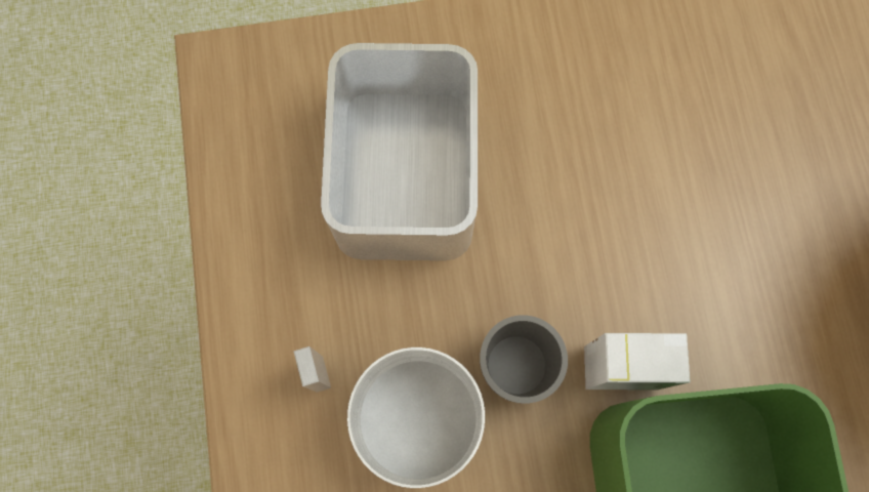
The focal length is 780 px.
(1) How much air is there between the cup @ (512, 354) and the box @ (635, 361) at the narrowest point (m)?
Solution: 0.019 m
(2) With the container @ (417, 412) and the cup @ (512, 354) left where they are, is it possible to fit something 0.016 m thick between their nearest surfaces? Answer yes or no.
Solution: no
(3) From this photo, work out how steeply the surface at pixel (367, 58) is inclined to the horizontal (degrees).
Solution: 90°
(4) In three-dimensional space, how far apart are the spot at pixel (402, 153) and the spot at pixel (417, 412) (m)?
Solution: 0.183 m
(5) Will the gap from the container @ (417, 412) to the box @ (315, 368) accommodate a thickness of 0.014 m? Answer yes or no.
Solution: yes
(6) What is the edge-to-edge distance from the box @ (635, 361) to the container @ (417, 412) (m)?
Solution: 0.074 m
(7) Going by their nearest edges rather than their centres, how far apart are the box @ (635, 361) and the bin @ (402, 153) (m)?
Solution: 0.104 m
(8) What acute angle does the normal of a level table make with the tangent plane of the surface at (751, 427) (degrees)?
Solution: 90°
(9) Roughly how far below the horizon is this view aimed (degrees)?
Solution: 76°
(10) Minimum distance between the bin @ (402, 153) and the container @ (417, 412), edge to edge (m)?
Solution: 0.068 m
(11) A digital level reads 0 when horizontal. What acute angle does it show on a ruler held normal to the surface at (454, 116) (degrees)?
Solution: 90°
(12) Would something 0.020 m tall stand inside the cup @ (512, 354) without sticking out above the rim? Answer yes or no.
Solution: yes
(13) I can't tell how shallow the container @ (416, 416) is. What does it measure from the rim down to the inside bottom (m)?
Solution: 0.061 m
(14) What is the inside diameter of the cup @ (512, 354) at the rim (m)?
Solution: 0.047 m
